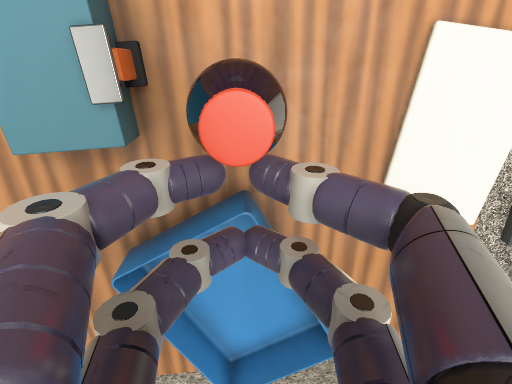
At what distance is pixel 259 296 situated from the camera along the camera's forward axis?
0.409 m

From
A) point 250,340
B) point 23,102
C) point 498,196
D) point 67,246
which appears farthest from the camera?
point 498,196

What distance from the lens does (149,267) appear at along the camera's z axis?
377mm

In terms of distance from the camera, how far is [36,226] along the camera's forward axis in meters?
0.091

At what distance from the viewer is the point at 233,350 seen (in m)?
0.454

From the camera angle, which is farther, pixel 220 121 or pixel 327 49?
pixel 327 49

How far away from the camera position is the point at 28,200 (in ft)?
0.364

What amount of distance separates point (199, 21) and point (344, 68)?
0.150 metres

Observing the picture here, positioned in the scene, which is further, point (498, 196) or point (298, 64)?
point (498, 196)

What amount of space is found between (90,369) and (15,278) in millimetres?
63

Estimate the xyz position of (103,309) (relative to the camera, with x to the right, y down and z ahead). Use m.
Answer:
(-0.073, 0.057, 0.136)

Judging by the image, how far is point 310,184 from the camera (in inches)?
5.52

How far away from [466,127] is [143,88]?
35.2cm

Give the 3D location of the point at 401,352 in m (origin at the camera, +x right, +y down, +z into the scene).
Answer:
(0.061, 0.068, 0.119)

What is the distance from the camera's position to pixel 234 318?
0.424 metres

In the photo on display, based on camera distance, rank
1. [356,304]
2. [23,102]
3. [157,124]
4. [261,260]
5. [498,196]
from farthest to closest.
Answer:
[498,196] > [157,124] > [23,102] > [261,260] > [356,304]

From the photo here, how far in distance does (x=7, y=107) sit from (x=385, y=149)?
1.237 feet

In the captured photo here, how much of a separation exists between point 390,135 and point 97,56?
301 mm

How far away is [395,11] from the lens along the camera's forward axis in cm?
27.2

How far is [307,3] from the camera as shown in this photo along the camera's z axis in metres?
0.265

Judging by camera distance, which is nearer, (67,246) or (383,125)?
(67,246)

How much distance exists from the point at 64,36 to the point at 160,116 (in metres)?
0.100

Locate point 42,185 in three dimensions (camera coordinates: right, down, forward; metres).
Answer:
(-0.244, -0.007, 0.324)
